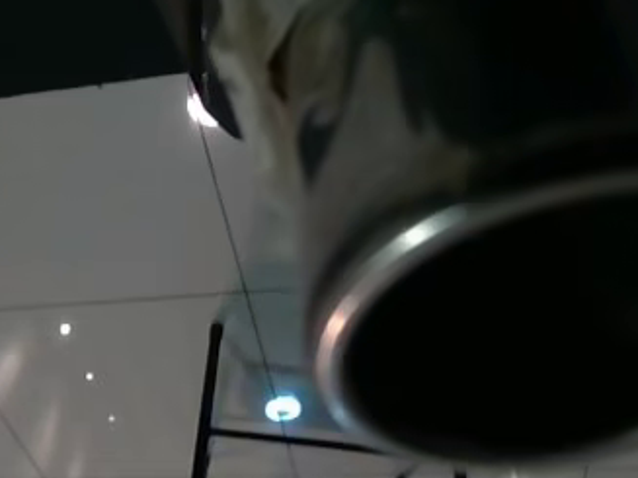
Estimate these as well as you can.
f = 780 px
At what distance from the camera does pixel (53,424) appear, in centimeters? The range from the camera to pixel (53,424) is 132.0 centimeters.
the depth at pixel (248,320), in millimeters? The camera sees pixel (248,320) at a depth of 1124 millimeters.
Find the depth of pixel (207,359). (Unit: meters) Pixel (207,359) has a depth from the camera of 1.107 meters.
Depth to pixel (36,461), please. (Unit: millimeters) Along the camera's viewing axis, pixel (36,461) is 1403 millimeters out.
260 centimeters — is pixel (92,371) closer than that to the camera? yes
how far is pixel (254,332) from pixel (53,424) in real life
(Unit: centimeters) In the real scene, pixel (53,424) and pixel (254,332) are separated by 45.5 centimeters, point to point.
